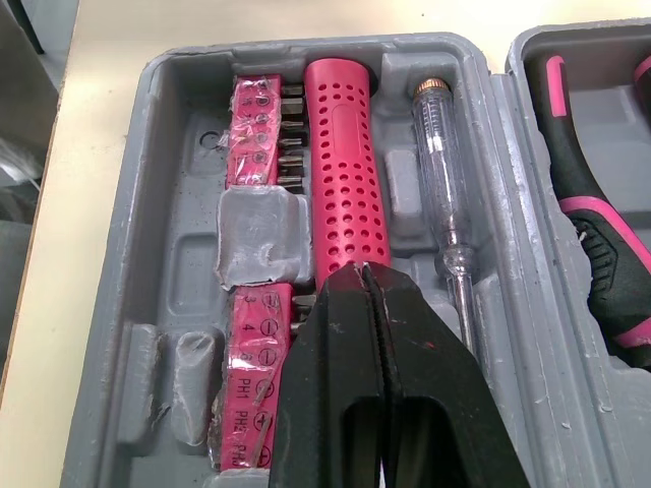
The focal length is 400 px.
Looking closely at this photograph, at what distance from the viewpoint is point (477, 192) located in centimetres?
12.1

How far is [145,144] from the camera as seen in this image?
132mm

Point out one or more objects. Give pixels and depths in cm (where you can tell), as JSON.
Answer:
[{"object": "bit strips", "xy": [258, 106], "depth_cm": 13.8}, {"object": "pink perforated handle", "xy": [345, 173], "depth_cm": 12.4}, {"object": "glass tester screwdriver", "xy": [441, 173]}]

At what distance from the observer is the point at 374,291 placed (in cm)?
8.5

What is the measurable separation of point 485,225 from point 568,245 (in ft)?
0.075

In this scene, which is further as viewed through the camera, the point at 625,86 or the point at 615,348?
the point at 625,86

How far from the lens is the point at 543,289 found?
0.351 feet

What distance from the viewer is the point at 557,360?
0.330ft

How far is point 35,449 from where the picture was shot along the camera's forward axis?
116 mm

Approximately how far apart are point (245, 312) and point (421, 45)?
10.7 cm

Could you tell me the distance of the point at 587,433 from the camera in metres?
0.095

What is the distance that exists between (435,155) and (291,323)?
0.071 meters

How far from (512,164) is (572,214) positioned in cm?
2.3

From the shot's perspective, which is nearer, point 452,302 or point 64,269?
point 452,302

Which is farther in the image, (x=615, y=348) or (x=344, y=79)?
(x=344, y=79)

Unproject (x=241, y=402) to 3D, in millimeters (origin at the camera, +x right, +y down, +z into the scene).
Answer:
(-22, 41, 104)

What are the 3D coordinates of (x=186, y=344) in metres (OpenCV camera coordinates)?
(-0.039, 0.028, 0.112)

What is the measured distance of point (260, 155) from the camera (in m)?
0.130
